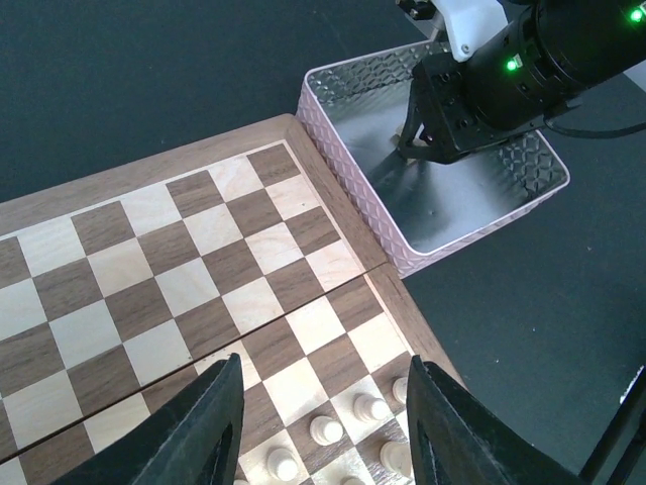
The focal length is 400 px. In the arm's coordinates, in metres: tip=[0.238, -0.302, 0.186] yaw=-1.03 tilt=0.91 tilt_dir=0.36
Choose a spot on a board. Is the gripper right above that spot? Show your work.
Board: at (152, 274)
Spot straight below the gripper: (270, 411)
Gap right in the picture ≈ -0.078 m
Gap up in the picture ≈ 0.077 m
Picture right, in the arm's axes = (cos(yaw), sin(yaw)) = (cos(-1.03), sin(-1.03)) = (0.515, -0.857)
Picture up, in the arm's axes = (-sin(yaw), cos(yaw)) = (0.857, 0.515)
Move = gap right × picture right + gap up × picture up = -0.078 × (0.515, -0.857) + 0.077 × (0.857, 0.515) = (0.026, 0.107) m
New position = tip + move = (0.238, -0.302) + (0.026, 0.107) = (0.264, -0.195) m
Length of the move = √(0.026² + 0.107²) = 0.110 m
Lined up (within 0.02 m)? 0.110 ≥ 0.02, so no
